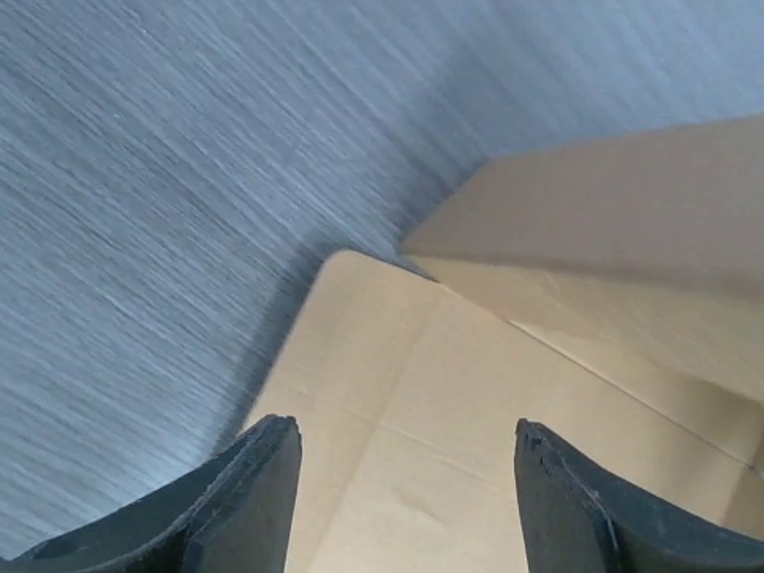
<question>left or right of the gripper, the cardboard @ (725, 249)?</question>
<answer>Right.</answer>
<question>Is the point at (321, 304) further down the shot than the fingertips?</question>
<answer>No.</answer>
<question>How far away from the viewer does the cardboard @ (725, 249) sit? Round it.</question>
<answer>13cm.</answer>
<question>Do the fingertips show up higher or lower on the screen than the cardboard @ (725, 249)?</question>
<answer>Lower.</answer>
